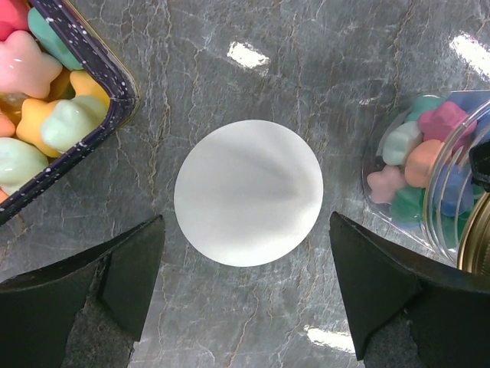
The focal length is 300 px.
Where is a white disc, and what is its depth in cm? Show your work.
Pixel: (249, 192)
Edges: (194, 247), (302, 139)
Span in pixels = sqrt((302 - 194)**2 + (247 - 139)**2) = 153 px
Real span ~ 8.1 cm
Depth = focal length * real span / span in pixels = 300 * 8.1 / 153 = 15.9 cm
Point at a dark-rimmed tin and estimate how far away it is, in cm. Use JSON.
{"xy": [115, 73], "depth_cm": 8.6}
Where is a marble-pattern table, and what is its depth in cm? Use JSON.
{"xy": [253, 46], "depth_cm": 14.0}
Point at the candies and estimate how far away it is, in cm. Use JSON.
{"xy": [417, 164], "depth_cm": 14.2}
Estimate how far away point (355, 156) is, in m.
0.168
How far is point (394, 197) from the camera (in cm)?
15.5
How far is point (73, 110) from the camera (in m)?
0.101
